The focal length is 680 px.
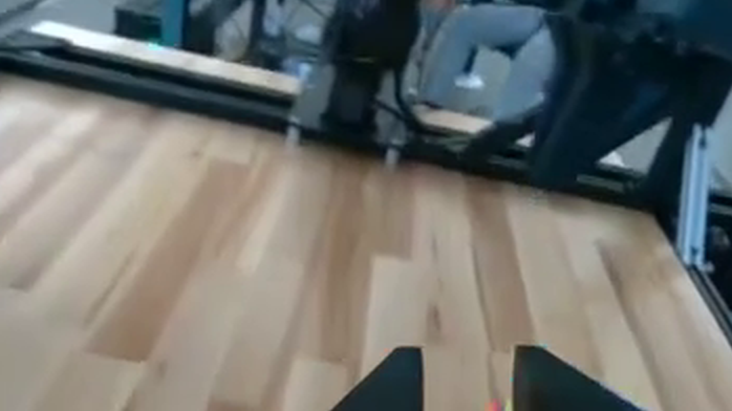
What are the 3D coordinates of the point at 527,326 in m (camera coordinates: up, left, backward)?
(-0.096, -0.129, -0.529)

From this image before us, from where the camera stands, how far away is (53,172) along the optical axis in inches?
23.49

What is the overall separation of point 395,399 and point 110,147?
0.625m

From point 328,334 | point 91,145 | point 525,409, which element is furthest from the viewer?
point 91,145

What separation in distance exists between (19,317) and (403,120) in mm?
448

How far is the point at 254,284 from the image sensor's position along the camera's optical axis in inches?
20.17

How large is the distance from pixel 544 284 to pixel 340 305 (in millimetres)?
193

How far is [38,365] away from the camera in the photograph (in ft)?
1.329

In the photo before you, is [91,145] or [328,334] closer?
[328,334]

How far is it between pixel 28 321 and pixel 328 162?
35.4cm

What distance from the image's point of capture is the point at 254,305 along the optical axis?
49.2cm

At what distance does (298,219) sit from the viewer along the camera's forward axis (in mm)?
609

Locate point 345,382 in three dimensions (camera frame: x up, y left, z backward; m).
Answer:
(-0.116, 0.013, -0.437)

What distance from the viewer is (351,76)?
733 mm

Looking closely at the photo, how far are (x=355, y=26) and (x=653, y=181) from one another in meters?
0.376

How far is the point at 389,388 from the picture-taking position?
86mm

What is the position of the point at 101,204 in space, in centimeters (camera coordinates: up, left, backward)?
(0.0, 21.3, -56.8)

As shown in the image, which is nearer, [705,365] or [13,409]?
[13,409]

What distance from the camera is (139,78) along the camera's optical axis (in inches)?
30.35

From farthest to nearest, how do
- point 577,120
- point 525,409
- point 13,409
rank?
point 13,409 > point 577,120 > point 525,409

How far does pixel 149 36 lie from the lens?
222.6 centimetres

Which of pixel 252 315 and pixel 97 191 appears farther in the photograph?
pixel 97 191

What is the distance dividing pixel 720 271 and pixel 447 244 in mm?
404
